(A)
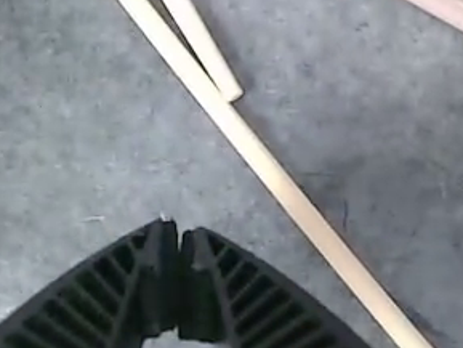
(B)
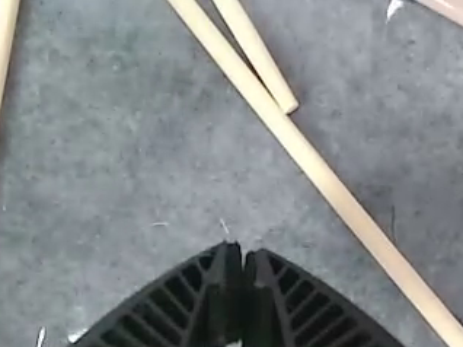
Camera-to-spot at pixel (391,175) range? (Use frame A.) Around 17.2 centimetres.
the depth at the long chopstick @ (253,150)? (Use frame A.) Around 17.1 centimetres.
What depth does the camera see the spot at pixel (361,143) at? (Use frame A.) Around 17.3 centimetres.
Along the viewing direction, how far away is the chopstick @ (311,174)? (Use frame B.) Around 16.6 centimetres.
